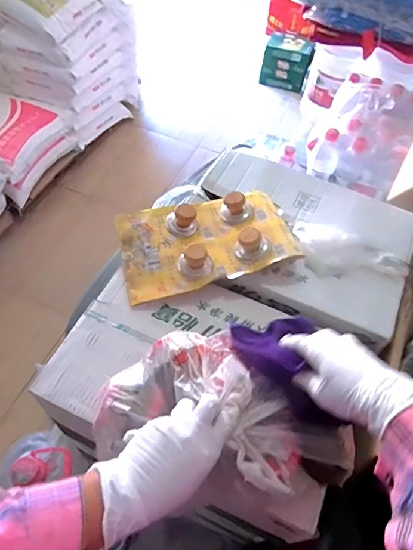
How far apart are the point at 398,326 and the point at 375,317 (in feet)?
0.149

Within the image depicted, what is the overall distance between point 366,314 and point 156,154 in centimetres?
170.5

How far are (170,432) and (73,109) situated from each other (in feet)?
5.503

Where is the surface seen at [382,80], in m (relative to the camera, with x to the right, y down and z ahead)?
(0.477, -0.527, 1.143)

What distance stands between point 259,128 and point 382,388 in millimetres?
2142

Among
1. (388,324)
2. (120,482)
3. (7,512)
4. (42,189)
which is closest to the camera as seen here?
(7,512)

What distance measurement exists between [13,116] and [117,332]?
4.904 ft

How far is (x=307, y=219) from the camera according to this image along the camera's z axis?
72.7 centimetres

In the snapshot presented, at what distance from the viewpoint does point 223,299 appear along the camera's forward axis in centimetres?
65.2

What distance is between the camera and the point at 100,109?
1922mm

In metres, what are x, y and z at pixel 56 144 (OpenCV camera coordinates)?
(-0.630, -0.550, 1.772)

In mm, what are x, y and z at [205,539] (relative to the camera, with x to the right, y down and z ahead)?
(-2, 561, 896)

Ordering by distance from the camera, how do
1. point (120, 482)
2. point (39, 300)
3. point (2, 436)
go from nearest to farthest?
point (120, 482)
point (2, 436)
point (39, 300)

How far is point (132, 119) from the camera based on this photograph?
2174 millimetres

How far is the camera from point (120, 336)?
59.2 cm

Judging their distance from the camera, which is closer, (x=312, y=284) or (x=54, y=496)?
(x=54, y=496)

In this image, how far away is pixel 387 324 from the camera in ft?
1.981

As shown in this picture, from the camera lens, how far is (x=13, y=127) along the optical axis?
1.684 meters

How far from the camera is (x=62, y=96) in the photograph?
171.3cm

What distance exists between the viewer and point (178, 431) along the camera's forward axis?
1.283ft

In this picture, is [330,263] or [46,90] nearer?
[330,263]

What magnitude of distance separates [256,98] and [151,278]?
205.0 centimetres

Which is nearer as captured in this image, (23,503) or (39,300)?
(23,503)
